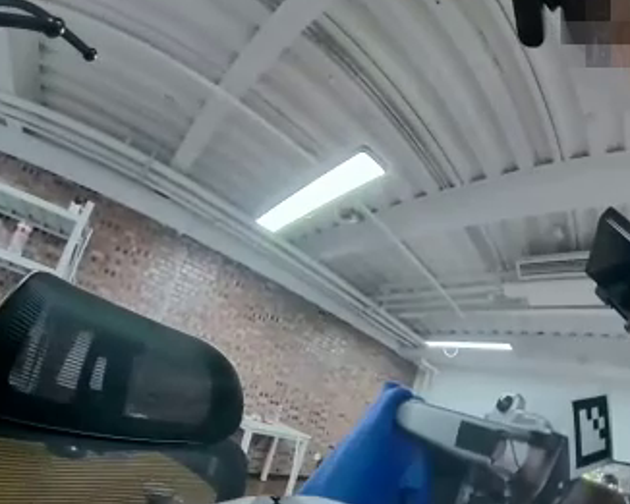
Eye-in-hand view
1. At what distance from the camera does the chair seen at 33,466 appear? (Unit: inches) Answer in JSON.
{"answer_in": 5.9}
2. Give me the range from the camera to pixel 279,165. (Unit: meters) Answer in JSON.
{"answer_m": 2.650}
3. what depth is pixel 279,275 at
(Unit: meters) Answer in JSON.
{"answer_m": 3.459}
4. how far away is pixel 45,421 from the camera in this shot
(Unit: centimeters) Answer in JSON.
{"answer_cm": 17.5}
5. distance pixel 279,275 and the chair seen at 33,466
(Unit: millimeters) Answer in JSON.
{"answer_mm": 3312}
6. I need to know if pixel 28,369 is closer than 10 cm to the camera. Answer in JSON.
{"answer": false}
